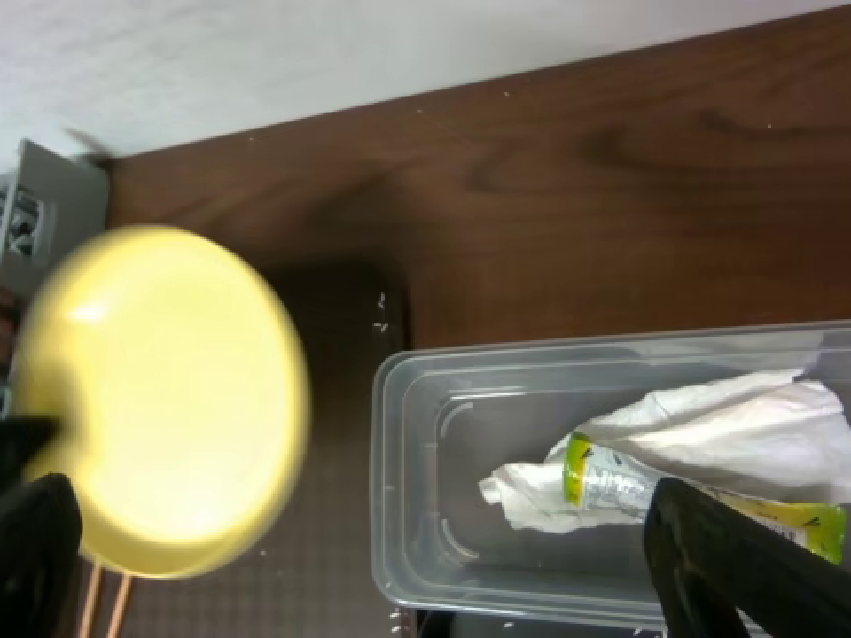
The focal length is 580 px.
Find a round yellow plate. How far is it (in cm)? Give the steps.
Pixel: (160, 360)
Opposite edges: (161, 229), (161, 576)
Size in the image = 576 - 229 = 347 px
Real size: about 17.5 cm
Distance from the camera = focal length * real size / size in the image = 580 * 17.5 / 347 = 29.3 cm
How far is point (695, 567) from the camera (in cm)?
8.1
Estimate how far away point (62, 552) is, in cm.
9.1
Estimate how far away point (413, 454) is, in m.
0.361
